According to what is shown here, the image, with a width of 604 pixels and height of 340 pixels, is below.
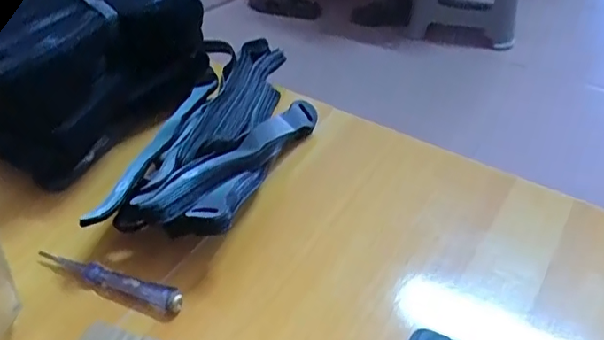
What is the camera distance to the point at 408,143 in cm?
46.7

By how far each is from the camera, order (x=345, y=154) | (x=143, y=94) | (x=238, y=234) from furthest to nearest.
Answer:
(x=143, y=94)
(x=345, y=154)
(x=238, y=234)

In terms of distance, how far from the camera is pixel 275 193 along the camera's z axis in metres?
0.466

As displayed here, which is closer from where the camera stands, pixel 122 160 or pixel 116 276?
pixel 116 276

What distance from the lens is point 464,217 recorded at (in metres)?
0.455

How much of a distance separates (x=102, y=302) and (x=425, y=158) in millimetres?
280

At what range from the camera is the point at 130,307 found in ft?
1.206

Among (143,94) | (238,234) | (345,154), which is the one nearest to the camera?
(238,234)

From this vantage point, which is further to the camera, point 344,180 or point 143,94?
point 143,94

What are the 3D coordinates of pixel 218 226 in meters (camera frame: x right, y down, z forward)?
(-0.056, 0.038, 0.360)

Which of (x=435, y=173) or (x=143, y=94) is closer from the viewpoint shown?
(x=435, y=173)

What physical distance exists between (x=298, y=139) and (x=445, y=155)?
0.432 ft

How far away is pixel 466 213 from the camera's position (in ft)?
1.490

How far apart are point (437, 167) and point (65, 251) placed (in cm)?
30.6

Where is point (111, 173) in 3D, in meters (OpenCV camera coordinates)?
(-0.163, 0.003, 0.457)

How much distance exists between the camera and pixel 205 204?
14.65 inches

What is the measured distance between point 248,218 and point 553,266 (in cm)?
24.4

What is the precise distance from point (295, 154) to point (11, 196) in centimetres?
24.5

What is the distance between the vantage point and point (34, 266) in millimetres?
394

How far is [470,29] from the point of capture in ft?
4.186

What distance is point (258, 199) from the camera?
0.452 m

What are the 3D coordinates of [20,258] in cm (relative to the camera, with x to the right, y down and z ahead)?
(-21.1, 6.6, 40.1)

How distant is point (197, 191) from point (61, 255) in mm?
117
